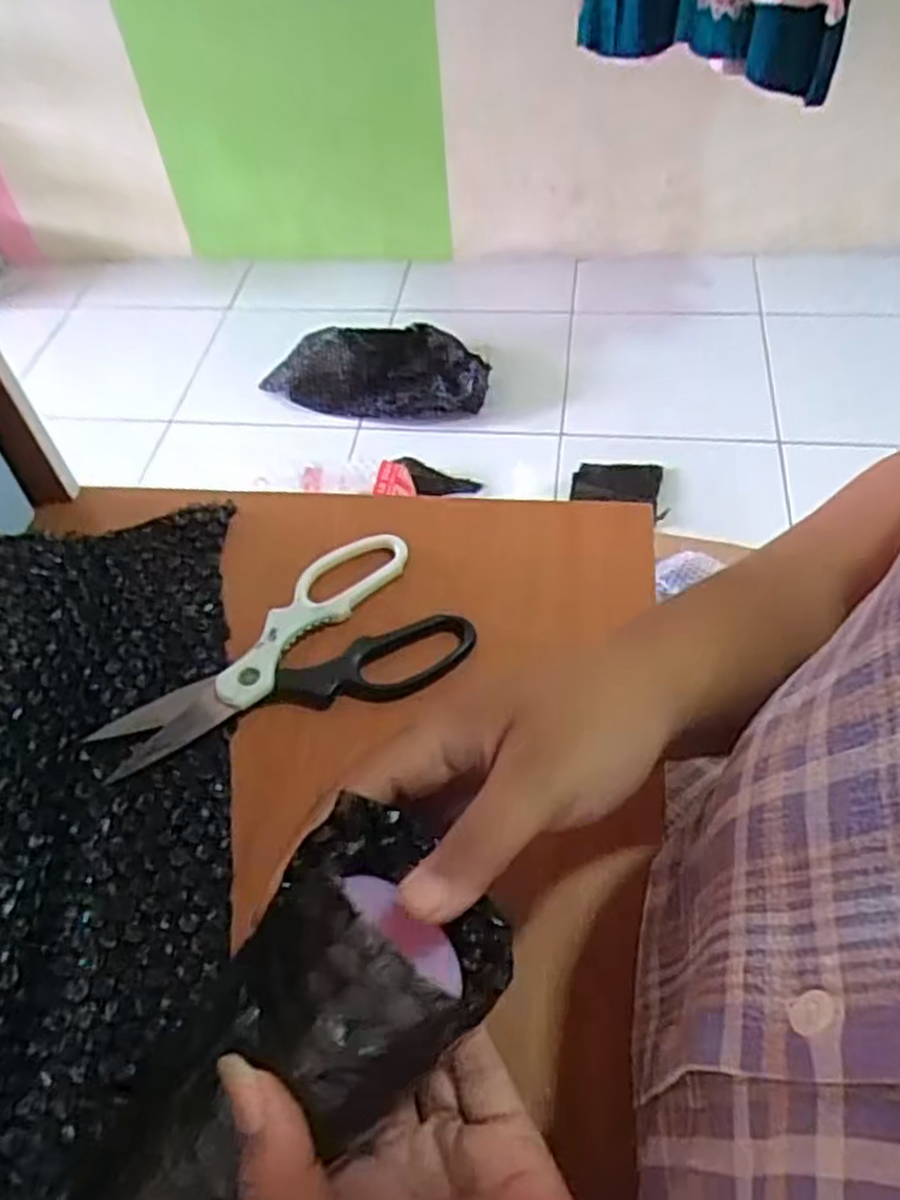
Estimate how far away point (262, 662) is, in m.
0.42
